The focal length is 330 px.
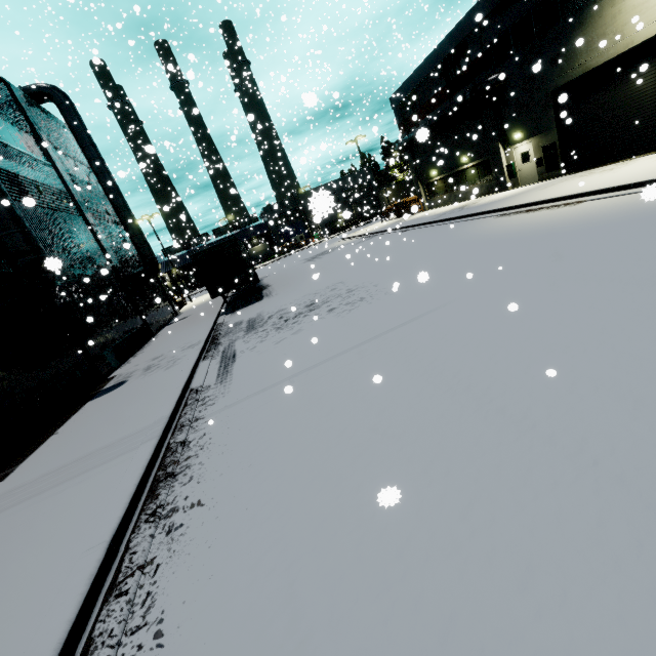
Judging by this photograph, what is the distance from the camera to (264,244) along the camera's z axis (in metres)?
76.0

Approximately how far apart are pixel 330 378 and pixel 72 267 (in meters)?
15.1

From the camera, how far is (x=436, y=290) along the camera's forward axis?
353 inches

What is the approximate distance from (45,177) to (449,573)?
2316 cm

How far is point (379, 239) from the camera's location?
87.8 ft

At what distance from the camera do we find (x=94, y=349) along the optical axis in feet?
45.7

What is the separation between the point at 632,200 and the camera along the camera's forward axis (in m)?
9.88

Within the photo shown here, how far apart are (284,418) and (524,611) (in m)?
4.04

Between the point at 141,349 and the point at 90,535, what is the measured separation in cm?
1557

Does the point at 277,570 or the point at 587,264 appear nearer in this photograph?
the point at 277,570

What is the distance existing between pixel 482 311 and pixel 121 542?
22.7 ft

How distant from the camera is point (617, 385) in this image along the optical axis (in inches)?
139

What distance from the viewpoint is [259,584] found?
2977 millimetres

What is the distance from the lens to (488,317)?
627cm

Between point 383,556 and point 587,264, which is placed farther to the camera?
point 587,264

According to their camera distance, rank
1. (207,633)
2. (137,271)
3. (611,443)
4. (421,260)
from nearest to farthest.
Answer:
(207,633) < (611,443) < (421,260) < (137,271)

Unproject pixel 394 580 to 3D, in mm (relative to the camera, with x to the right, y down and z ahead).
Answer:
(523, 1998, 2594)

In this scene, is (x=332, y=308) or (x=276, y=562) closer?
(x=276, y=562)

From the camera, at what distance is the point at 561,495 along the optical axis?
2707 mm

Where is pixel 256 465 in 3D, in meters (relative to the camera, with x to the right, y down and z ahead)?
(-1.01, 1.95, 4.64)

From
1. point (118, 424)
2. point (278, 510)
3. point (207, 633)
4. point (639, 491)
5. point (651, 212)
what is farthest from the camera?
point (651, 212)

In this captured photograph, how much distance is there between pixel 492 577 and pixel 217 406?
6.02 metres

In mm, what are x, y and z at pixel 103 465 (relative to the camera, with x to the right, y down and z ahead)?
(-4078, 2499, 5945)
